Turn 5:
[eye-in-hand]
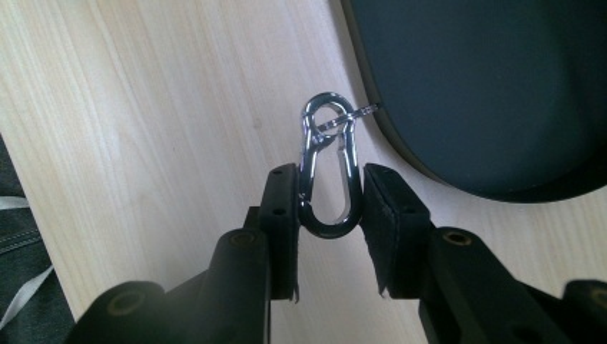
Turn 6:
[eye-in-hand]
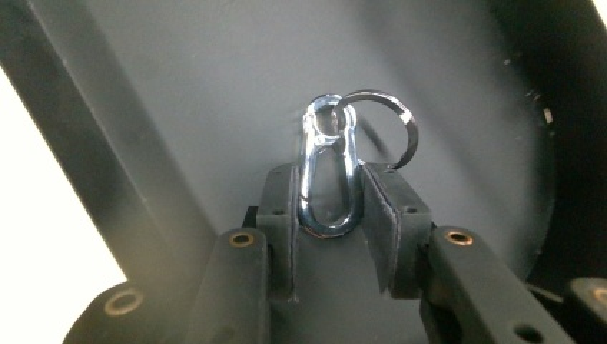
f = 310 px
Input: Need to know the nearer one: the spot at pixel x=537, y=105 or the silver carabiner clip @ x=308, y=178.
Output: the silver carabiner clip @ x=308, y=178
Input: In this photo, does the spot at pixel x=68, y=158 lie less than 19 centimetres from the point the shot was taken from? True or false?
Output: true
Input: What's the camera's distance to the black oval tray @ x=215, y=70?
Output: 11.3 centimetres
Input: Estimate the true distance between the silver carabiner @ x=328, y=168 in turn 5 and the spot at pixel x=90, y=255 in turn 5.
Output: 15.5 centimetres
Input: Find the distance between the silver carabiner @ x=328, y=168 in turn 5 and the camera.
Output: 18.3 centimetres
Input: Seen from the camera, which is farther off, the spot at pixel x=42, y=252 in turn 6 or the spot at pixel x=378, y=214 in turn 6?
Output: the spot at pixel x=42, y=252 in turn 6
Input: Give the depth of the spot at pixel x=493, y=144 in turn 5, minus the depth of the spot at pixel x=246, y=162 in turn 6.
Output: 6.4 centimetres
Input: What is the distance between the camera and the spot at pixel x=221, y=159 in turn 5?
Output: 18.5 centimetres
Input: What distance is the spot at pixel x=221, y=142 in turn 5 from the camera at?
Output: 18.4 centimetres
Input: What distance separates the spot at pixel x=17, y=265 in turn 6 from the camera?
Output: 10.9 centimetres
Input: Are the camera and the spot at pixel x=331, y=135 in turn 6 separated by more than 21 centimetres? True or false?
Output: false
